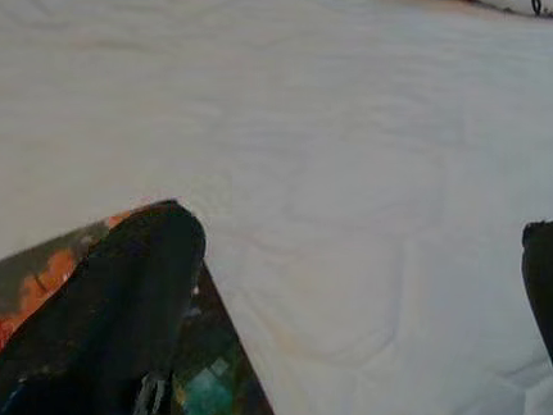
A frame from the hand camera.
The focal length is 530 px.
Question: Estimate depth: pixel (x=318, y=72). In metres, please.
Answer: 0.572 metres

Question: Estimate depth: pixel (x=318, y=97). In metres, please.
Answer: 0.535 metres

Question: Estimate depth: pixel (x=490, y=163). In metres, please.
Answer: 0.445 metres

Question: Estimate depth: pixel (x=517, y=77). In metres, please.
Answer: 0.540 metres

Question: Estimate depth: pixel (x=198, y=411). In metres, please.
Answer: 0.290 metres

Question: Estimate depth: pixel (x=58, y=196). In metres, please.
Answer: 0.451 metres

